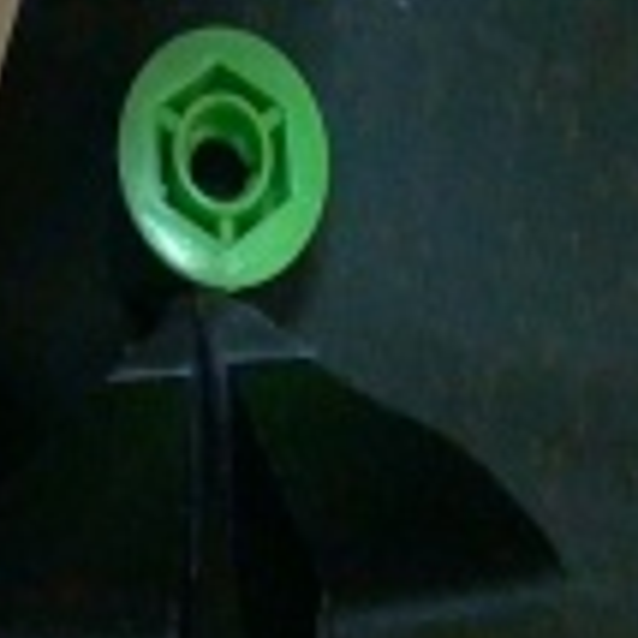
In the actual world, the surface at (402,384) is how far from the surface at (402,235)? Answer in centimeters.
approximately 2.0 cm
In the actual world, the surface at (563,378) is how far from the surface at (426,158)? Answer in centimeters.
approximately 3.7 cm
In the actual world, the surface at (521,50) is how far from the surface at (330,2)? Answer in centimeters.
approximately 3.5 cm
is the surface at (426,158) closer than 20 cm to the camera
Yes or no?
yes
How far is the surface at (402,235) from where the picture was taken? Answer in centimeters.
approximately 16.9 cm
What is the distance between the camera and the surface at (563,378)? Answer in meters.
approximately 0.170 m
